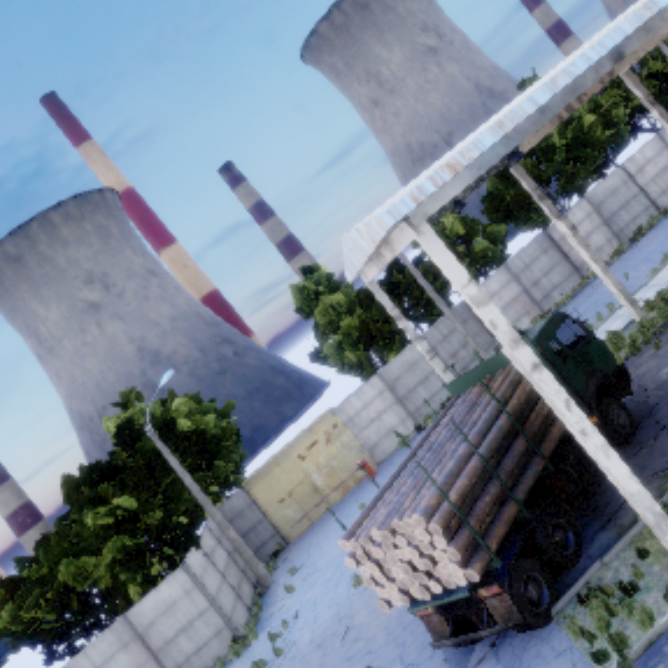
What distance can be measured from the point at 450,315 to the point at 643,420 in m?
19.5

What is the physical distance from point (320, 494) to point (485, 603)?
24.8m

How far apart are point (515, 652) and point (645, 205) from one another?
31474mm

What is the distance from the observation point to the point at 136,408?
144 feet

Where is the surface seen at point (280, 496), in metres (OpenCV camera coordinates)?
(-2.46, 7.84, 40.02)

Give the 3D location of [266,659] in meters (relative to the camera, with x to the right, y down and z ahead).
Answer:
(-2.04, 10.55, 27.38)

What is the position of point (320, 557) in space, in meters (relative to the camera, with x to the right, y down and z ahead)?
(-0.36, 9.02, 33.46)

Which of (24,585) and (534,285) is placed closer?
(24,585)

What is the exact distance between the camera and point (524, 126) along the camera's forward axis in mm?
13400

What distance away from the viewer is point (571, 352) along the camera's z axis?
19444mm

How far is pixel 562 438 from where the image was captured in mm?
18974

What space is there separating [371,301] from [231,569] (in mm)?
15597

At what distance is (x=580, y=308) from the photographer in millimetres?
36190

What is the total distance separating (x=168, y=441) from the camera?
41.1m

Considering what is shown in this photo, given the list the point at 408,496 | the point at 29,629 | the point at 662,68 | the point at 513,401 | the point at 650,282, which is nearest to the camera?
the point at 408,496

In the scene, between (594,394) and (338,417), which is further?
(338,417)

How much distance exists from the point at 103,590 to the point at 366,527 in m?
22.6

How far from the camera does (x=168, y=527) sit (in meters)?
34.7

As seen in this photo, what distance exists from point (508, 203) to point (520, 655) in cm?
3109

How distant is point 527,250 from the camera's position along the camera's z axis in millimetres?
40195

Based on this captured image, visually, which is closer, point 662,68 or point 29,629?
point 29,629

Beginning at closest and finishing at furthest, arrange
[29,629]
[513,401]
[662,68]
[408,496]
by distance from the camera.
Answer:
[408,496] → [513,401] → [29,629] → [662,68]

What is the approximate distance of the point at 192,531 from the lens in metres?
34.0
